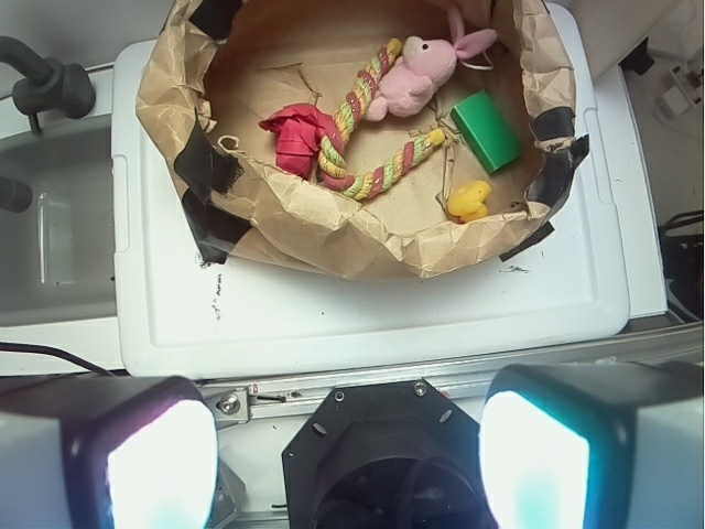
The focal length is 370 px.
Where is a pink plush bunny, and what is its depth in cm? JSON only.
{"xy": [424, 66], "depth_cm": 25.6}
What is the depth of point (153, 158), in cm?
30.8
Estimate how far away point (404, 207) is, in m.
0.293
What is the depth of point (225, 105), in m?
0.301
